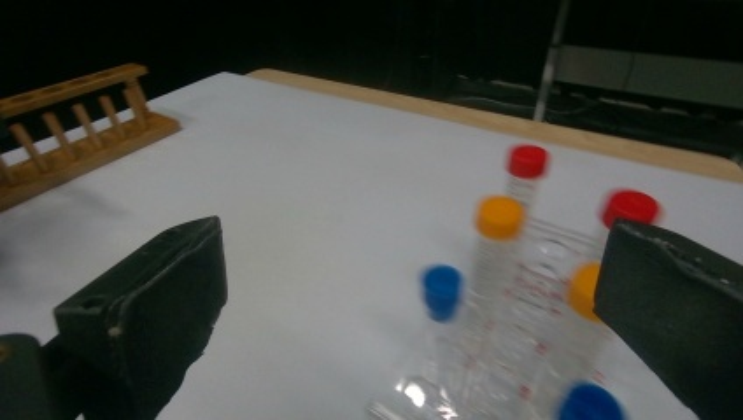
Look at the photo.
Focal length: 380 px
(1) What's the z-distance of the orange-capped tube at (500, 217) from the camera in cm?
Solution: 16.8 cm
(2) The orange-capped tube at (500, 217) width in cm?
Solution: 1.6 cm
